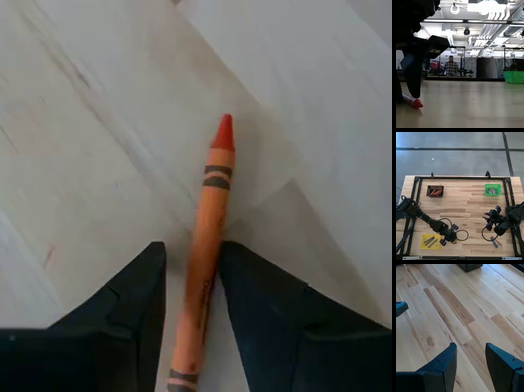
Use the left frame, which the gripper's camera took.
### wrist view, how much up or down to line the jaws with the orange-red crayon at 206,207 (millimetres)? Tell me briefly.
19mm up in the wrist view.

